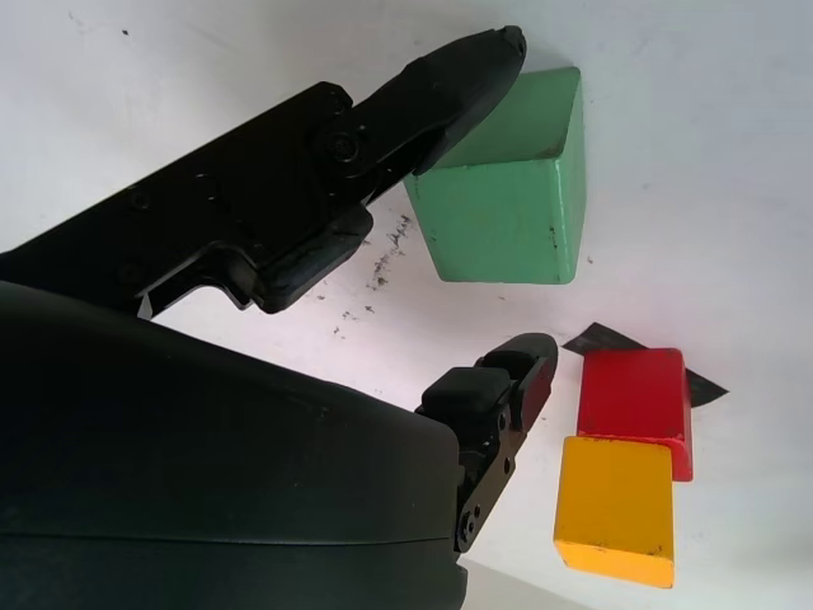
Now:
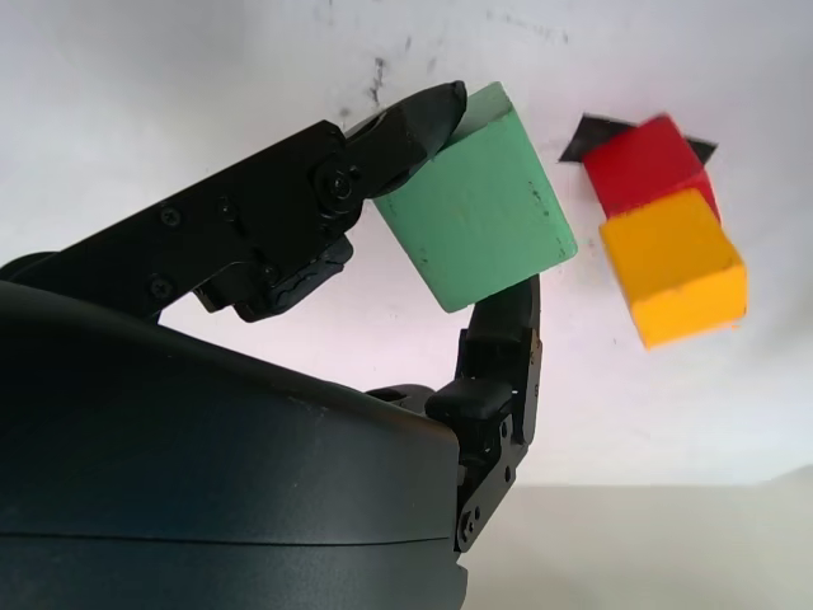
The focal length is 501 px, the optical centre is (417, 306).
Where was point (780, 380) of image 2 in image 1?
[754, 590]
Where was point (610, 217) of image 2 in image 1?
[579, 434]
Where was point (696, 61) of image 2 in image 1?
[721, 321]
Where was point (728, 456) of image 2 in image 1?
out of view
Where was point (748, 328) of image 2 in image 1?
[728, 537]
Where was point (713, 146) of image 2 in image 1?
[723, 391]
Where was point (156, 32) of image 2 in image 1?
[215, 132]
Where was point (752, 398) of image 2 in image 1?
[720, 591]
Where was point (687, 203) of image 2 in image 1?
[653, 461]
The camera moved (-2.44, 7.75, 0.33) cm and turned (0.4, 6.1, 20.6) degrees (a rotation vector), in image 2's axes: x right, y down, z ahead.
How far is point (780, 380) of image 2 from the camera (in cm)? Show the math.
Same point in image 1: (754, 590)
Lens distortion: small
Corrected for the turn = (754, 590) rotated by (-0.4, -6.1, -20.6) degrees = (755, 456)
Disparity in y = 456 - 380 = 76 px
Pixels from centre = 456 - 306 = 150 px
Depth = (focal length * move down - pixels from centre * move ahead) / disparity = (501 * 7.75 - 150 * 0.33) / 76 = (3882.75 - 49.5) / 76 = 3833.25 / 76 = 50.4 cm
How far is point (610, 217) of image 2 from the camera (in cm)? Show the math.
Same point in image 1: (579, 434)
Lens distortion: small
Corrected for the turn = (579, 434) rotated by (-0.4, -6.1, -20.6) degrees = (557, 380)
Disparity in y = 380 - 217 = 163 px
Pixels from centre = 380 - 306 = 74 px
Depth = (focal length * move down - pixels from centre * move ahead) / disparity = (501 * 7.75 - 74 * 0.33) / 163 = (3882.75 - 24.42) / 163 = 3858.33 / 163 = 23.7 cm
